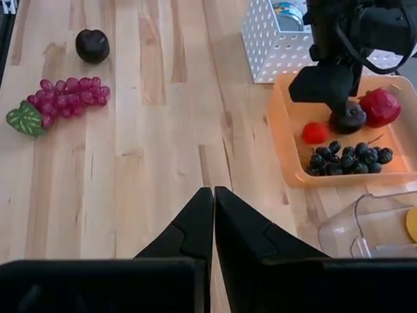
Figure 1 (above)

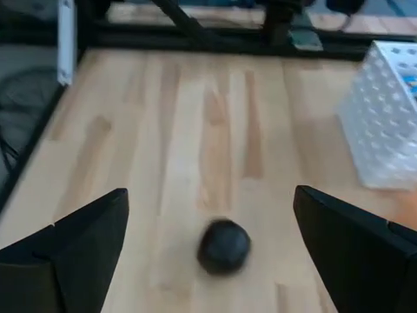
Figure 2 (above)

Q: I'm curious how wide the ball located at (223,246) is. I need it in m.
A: 0.048 metres
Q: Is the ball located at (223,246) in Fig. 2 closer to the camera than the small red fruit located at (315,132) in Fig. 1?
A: yes
